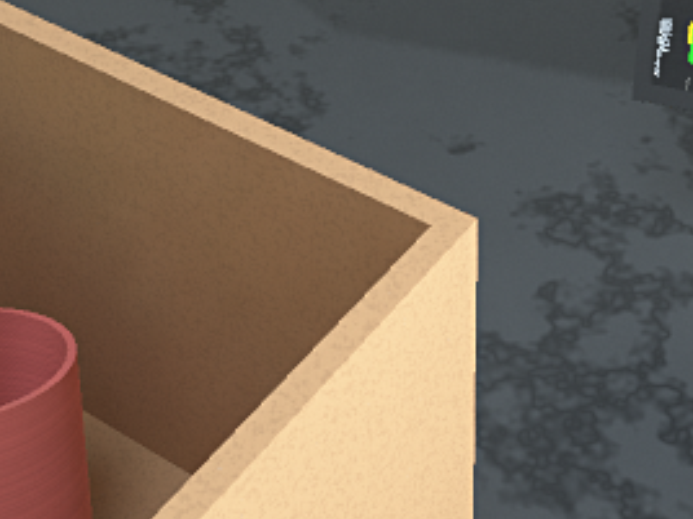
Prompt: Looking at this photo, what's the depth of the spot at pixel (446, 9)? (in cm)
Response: about 84.2 cm

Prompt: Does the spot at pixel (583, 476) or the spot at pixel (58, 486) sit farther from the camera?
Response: the spot at pixel (583, 476)

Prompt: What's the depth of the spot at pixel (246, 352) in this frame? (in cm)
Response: about 51.9 cm

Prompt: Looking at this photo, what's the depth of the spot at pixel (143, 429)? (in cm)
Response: about 61.7 cm

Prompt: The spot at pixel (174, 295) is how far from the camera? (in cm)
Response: about 52.5 cm

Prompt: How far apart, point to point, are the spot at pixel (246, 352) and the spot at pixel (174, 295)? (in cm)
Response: about 3.4 cm

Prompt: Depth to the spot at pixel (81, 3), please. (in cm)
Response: about 86.2 cm

